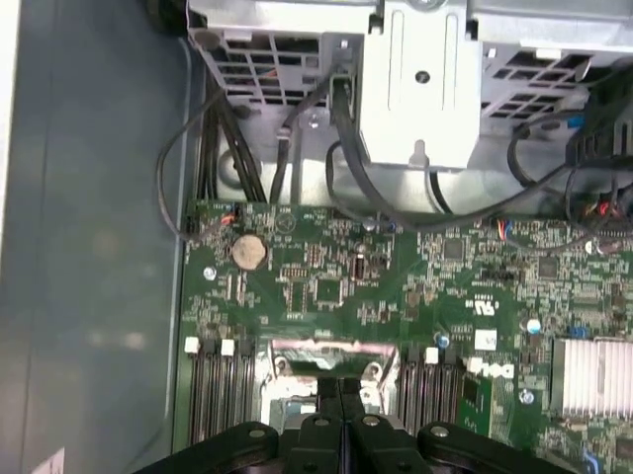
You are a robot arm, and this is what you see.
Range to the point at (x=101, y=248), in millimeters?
152 mm, roughly.
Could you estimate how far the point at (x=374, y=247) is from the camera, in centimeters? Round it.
Looks like 24 cm.
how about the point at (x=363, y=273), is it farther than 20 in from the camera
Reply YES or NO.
NO
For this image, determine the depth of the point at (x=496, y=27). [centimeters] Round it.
Its depth is about 16 cm.
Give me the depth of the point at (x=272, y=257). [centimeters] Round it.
Its depth is about 24 cm.
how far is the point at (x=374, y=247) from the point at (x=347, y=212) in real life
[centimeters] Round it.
approx 3 cm
